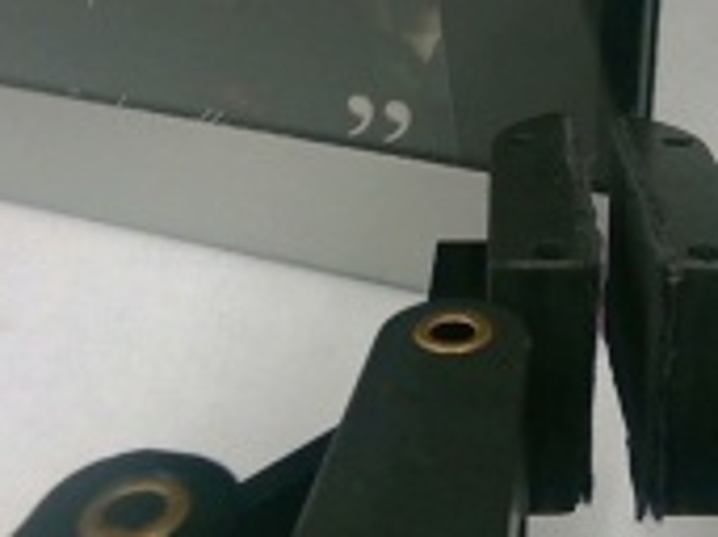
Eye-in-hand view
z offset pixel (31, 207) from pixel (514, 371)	11.2 centimeters.
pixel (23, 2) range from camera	14.7 centimeters.
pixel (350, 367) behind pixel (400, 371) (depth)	7.4 centimeters.
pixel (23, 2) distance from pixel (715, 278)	11.5 centimeters.
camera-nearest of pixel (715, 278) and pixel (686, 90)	Pixel (715, 278).
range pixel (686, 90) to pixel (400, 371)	10.7 centimeters.
